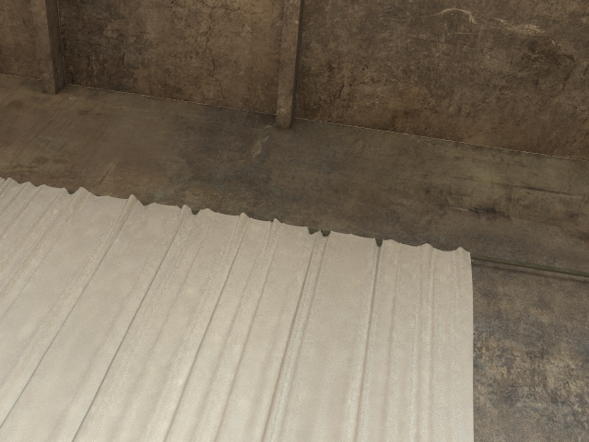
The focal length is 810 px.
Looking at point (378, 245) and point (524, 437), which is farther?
point (378, 245)

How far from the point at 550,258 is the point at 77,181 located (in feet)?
17.6

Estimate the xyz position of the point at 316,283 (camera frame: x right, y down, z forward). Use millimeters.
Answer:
(215, 604, 7849)

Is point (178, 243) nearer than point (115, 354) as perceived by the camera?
No

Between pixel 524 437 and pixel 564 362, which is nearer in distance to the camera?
pixel 524 437

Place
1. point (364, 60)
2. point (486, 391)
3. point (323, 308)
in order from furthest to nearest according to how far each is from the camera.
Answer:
point (364, 60) → point (323, 308) → point (486, 391)

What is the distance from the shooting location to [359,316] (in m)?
7.45

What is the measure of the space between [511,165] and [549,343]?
353cm

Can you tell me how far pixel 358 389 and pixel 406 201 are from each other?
348cm

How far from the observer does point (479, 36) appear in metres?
10.3

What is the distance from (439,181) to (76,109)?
4.80 meters

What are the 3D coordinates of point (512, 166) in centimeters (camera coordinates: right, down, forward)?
(280, -69, 1060)

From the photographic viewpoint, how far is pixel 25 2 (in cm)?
1102

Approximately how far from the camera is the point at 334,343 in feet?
23.3

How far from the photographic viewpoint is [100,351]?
22.2 feet

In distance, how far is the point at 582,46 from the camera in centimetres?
1017

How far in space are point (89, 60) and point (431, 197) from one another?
16.4ft

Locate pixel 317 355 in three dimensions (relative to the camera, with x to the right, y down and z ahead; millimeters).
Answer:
(201, 1170, 6958)

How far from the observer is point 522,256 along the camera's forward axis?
29.0 feet

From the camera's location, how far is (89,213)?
28.0 ft

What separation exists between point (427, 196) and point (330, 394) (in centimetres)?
385

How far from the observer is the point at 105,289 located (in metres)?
7.51

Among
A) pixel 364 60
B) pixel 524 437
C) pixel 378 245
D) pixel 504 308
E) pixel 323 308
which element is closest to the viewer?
pixel 524 437
